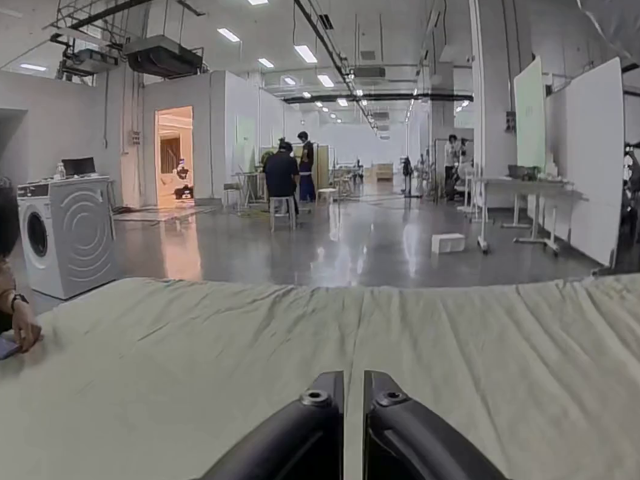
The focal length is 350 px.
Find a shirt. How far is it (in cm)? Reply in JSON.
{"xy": [281, 169], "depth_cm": 432.6}
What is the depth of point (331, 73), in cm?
769.4
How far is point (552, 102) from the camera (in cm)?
359.5
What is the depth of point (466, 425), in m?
0.43
